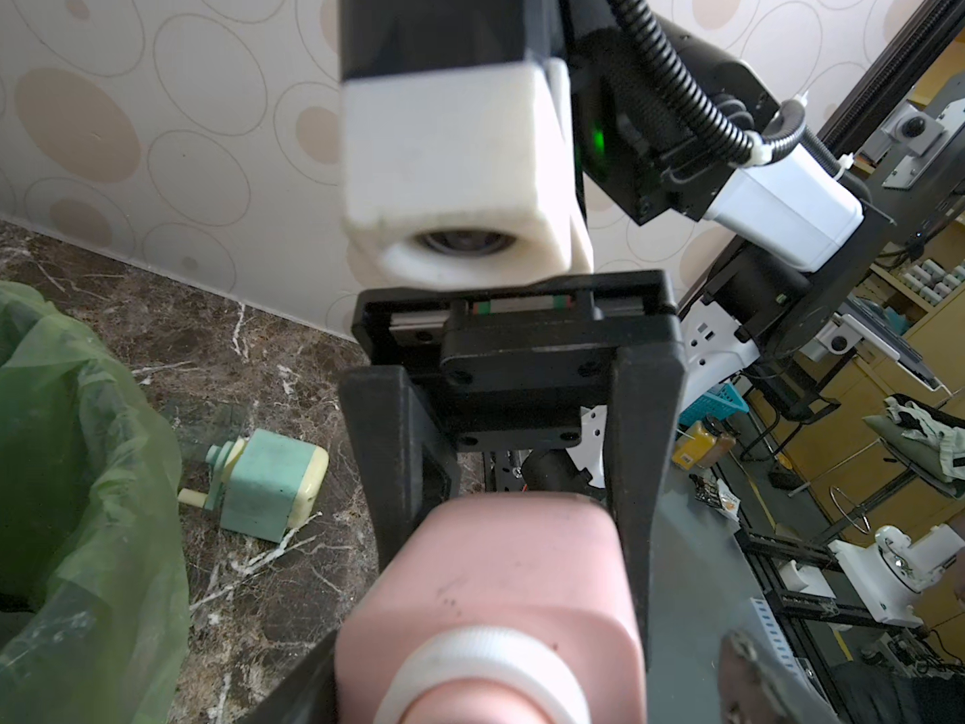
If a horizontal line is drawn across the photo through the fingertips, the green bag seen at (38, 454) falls above it.
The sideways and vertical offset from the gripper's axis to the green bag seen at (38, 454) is 21.9 cm to the left and 2.3 cm down.
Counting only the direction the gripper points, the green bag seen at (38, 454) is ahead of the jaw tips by 10.3 cm.
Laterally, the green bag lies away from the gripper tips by 21.9 cm to the left.
